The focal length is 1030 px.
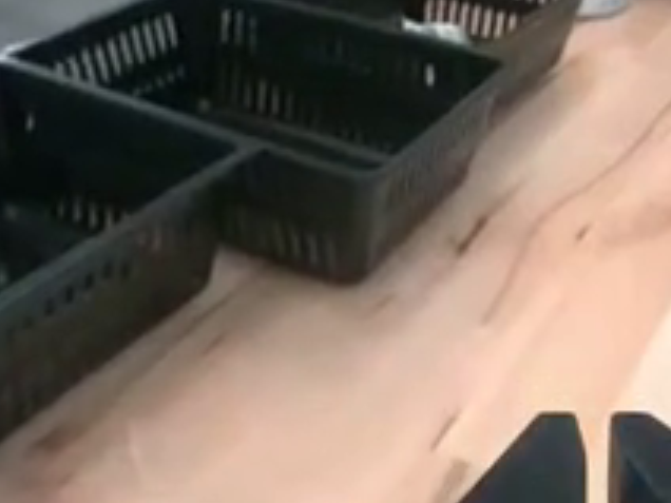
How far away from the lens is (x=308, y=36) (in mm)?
432

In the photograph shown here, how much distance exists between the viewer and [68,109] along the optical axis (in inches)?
14.08

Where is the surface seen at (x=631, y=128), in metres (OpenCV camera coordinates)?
(0.142, -0.059, 0.477)

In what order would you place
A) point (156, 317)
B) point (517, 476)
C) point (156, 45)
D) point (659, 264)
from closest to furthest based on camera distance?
point (517, 476) → point (156, 317) → point (659, 264) → point (156, 45)

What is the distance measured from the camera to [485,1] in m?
0.546

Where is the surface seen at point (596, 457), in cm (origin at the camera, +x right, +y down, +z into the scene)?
(7.5, 5.9, 28.4)

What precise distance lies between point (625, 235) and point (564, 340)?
7.7 cm

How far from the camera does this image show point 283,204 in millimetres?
340

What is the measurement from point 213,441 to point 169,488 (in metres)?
0.021

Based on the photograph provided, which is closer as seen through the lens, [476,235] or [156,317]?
[156,317]

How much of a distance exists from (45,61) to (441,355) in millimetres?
185

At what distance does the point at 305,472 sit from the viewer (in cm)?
28.1

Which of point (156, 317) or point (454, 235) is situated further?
point (454, 235)

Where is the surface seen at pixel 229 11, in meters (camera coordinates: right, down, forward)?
(-0.042, -0.101, 0.448)

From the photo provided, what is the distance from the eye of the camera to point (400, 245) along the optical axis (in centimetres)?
38.2

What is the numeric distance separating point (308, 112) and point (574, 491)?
374 mm

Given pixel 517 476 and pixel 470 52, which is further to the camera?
pixel 470 52

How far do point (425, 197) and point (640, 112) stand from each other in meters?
0.173

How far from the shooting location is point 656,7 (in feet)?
2.081

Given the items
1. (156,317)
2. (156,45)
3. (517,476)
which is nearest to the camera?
(517,476)

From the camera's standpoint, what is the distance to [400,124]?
42.1 cm

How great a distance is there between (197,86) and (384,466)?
9.20 inches

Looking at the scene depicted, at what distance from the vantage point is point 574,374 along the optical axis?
0.317 m
